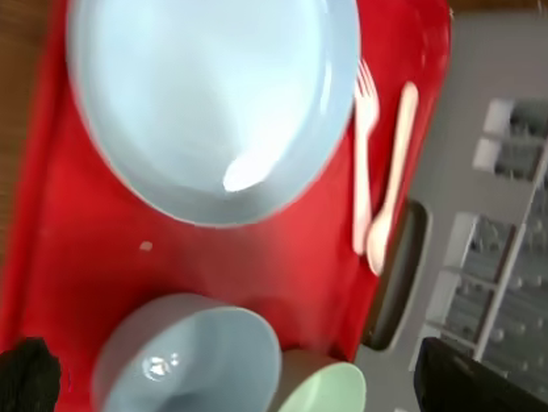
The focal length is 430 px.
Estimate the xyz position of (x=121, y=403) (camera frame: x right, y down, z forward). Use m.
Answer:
(-0.096, 0.124, 0.258)

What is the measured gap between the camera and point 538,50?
33.8 centimetres

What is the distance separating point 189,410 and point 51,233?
157 mm

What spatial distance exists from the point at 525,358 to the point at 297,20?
45.6cm

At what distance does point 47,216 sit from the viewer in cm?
20.5

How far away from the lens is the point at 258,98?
0.878 feet

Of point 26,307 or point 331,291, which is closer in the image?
point 26,307

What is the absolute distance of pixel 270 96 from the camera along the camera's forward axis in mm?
273

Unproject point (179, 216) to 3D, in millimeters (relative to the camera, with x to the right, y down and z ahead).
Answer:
(-52, 6, 231)

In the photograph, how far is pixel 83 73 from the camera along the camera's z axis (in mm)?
187

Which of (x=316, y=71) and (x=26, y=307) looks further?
(x=316, y=71)

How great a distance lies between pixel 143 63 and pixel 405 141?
228mm

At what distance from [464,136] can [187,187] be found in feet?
0.816

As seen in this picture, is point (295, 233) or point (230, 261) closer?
point (230, 261)

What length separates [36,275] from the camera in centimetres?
20.8

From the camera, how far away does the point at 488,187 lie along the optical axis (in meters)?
0.359

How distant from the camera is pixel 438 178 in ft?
1.263

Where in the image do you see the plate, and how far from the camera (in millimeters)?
(210, 91), 245 millimeters
